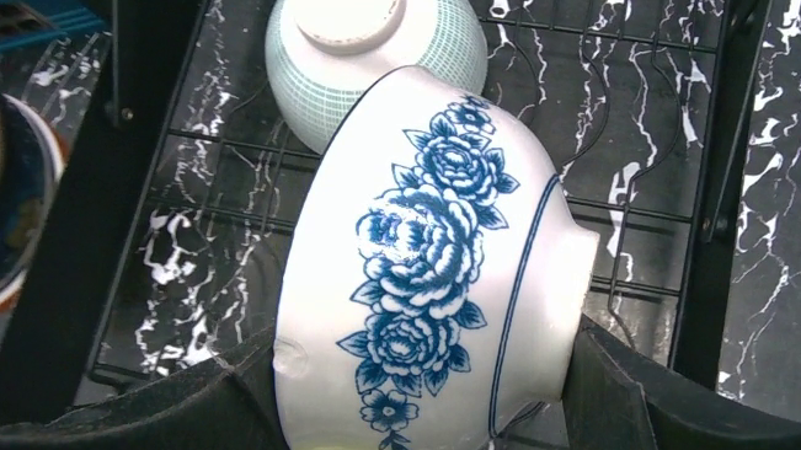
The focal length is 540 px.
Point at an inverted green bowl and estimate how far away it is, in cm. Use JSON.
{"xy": [373, 33], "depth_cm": 21.9}
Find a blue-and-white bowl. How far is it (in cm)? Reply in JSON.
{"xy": [421, 266], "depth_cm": 10.6}
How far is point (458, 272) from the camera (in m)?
0.11
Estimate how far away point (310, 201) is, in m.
0.11
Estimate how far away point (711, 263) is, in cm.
22.1
